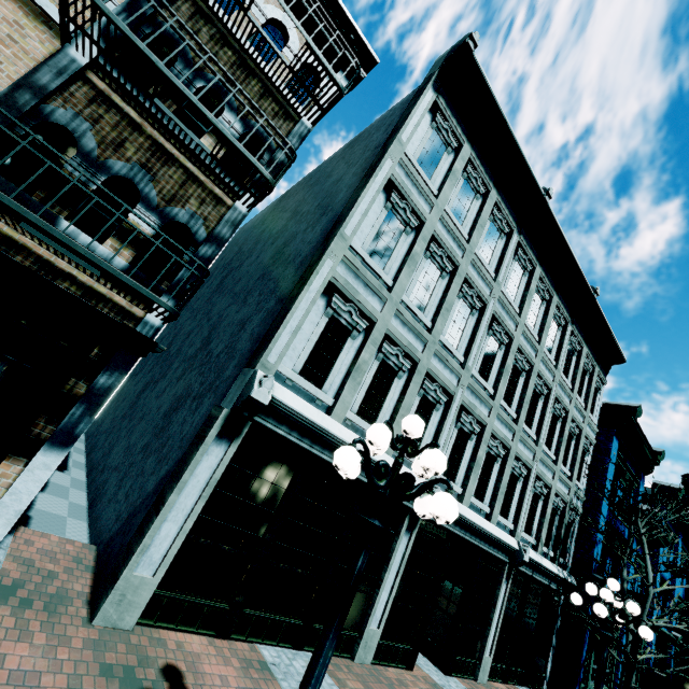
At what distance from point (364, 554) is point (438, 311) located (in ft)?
21.6

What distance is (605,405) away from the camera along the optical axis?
15.8m

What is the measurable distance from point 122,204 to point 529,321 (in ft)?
39.1

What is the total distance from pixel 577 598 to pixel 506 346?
6.52 metres

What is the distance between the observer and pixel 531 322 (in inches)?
471

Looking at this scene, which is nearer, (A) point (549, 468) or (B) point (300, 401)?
(B) point (300, 401)

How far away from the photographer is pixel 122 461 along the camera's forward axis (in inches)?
330

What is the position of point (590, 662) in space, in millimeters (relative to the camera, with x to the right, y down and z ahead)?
(9294, 12019, 13016)

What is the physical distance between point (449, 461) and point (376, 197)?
674 centimetres

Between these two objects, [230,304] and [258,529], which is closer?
[258,529]

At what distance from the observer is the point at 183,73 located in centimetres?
607

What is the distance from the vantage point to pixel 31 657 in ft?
11.4

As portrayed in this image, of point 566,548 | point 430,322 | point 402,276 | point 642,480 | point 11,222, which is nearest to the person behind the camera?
point 11,222

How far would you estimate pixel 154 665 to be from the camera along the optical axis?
4180 millimetres

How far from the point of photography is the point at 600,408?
52.1 feet

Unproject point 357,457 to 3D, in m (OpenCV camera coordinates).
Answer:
(0.12, 0.98, 3.01)

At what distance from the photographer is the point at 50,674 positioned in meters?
3.40

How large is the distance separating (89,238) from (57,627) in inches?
199

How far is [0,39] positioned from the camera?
4.70 meters

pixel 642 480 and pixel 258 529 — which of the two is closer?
pixel 258 529

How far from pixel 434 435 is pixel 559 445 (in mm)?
7314

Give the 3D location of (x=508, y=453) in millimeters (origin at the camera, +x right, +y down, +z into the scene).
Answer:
(5019, 3340, 10531)

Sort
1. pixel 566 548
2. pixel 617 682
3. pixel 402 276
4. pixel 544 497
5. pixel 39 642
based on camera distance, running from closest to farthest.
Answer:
1. pixel 39 642
2. pixel 402 276
3. pixel 544 497
4. pixel 566 548
5. pixel 617 682
